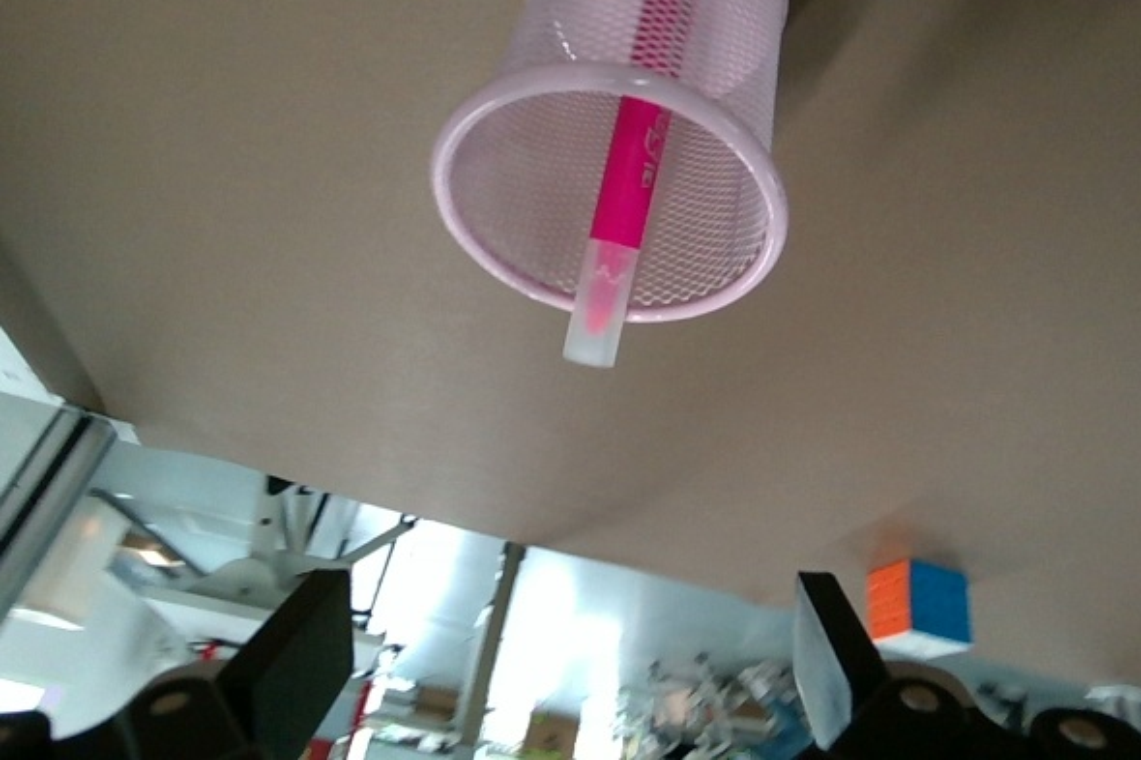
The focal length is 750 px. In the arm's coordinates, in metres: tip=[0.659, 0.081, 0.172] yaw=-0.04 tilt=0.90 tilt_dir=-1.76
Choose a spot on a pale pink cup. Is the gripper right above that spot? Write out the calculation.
Pale pink cup: at (704, 64)
Where the gripper would land: (637, 285)
Gap right in the picture ≈ 0.012 m
Gap up in the picture ≈ 0.065 m
Picture right, in the arm's axes = (cos(yaw), sin(yaw)) = (cos(-0.04), sin(-0.04)) = (0.999, -0.040)
Picture up, in the arm's axes = (-sin(yaw), cos(yaw)) = (0.040, 0.999)
Move = gap right × picture right + gap up × picture up = 0.012 × (0.999, -0.040) + 0.065 × (0.040, 0.999) = (0.015, 0.064) m
Goal = tip + move = (0.659, 0.081) + (0.015, 0.064) = (0.674, 0.145) m
Length of the move = √(0.015² + 0.064²) = 0.066 m
Lined up (within 0.02 m)? 0.066 ≥ 0.02, so no
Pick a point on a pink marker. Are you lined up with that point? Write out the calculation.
Pink marker: at (635, 167)
Where the gripper would land: (637, 285)
Gap right in the picture ≈ -0.005 m
Gap up in the picture ≈ 0.021 m
Picture right, in the arm's axes = (cos(yaw), sin(yaw)) = (cos(-0.04), sin(-0.04)) = (0.999, -0.040)
Picture up, in the arm's axes = (-sin(yaw), cos(yaw)) = (0.040, 0.999)
Move = gap right × picture right + gap up × picture up = -0.005 × (0.999, -0.040) + 0.021 × (0.040, 0.999) = (-0.004, 0.021) m
Goal = tip + move = (0.659, 0.081) + (-0.004, 0.021) = (0.655, 0.102) m
Length of the move = √((-0.004)² + 0.021²) = 0.021 m
Lined up (within 0.02 m)? 0.021 ≥ 0.02, so no
